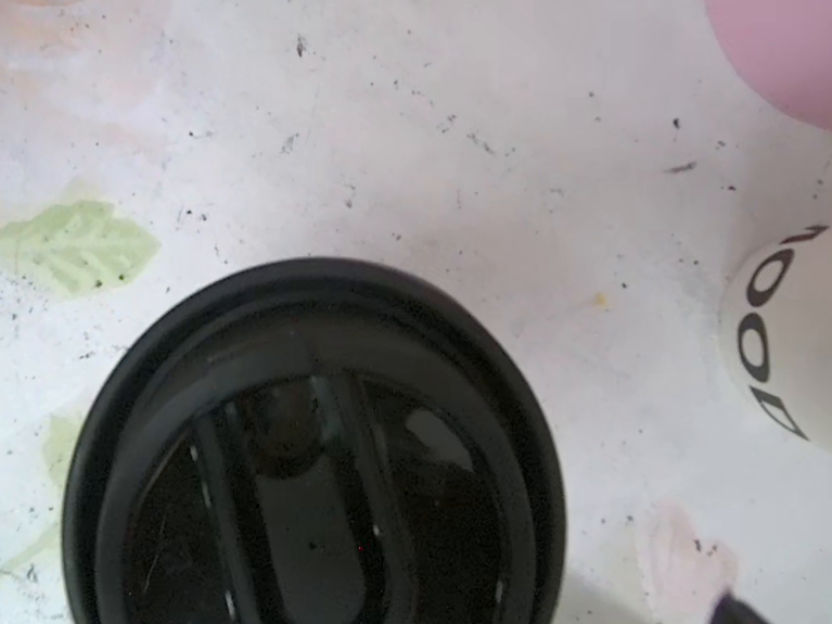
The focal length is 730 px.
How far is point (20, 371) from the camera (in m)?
0.235
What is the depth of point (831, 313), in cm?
18.2
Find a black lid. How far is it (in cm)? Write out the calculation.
Position in the image: (311, 505)
Opposite edges: (64, 531), (563, 531)
Size in the image = 563 - 64 = 499 px
Physical size ≈ 8.4 cm
Distance = focal length · physical size / size in the image = 730 · 8.4 / 499 = 12.3 cm
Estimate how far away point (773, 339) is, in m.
0.208
